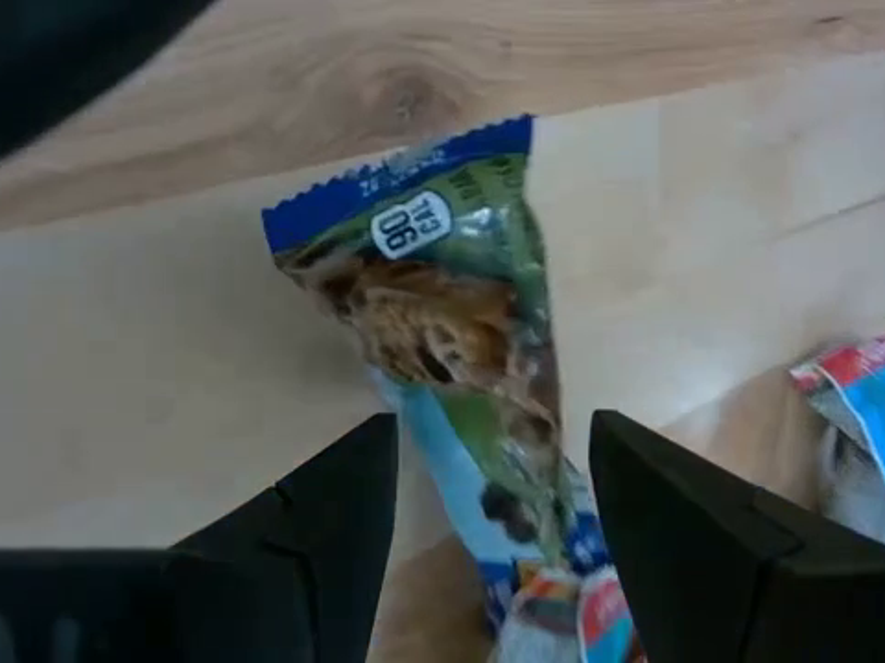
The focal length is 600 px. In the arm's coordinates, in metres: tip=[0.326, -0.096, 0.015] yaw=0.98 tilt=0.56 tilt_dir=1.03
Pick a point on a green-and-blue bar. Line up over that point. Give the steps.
Green-and-blue bar: at (469, 398)
Going straight down, the gripper lands at: (500, 441)
Error right in the picture ~ -0.005 m
Error up in the picture ~ 0.009 m
Picture right, in the arm's axes = (cos(yaw), sin(yaw)) = (cos(0.98), sin(0.98)) = (0.557, 0.830)
Picture up, in the arm's axes = (-sin(yaw), cos(yaw)) = (-0.830, 0.557)
Move = error right * picture right + error up * picture up = -0.005 * (0.557, 0.830) + 0.009 * (-0.830, 0.557) = (-0.010, 0.001) m
Goal = tip + move = (0.326, -0.096) + (-0.010, 0.001) = (0.316, -0.095) m
Distance to move = sqrt((-0.010)**2 + 0.001**2) = 0.010 m
Lined up before moving (within 0.02 m)? 0.010 < 0.02, so yes
